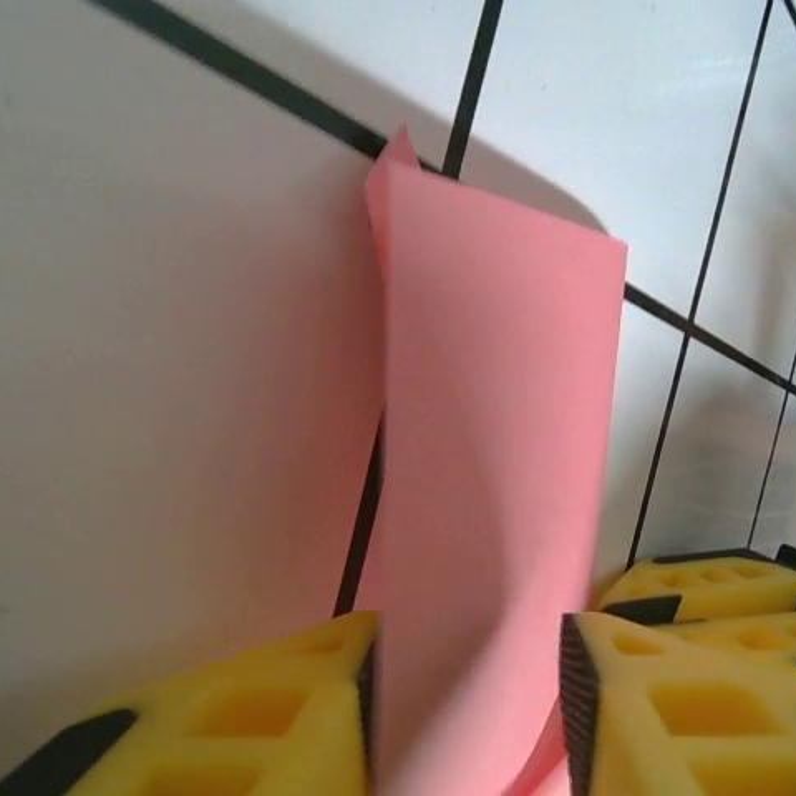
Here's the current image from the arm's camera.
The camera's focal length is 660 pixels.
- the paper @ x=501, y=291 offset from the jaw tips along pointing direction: 39 millimeters
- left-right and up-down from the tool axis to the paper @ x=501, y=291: right: 3 millimeters, then up: 40 millimeters
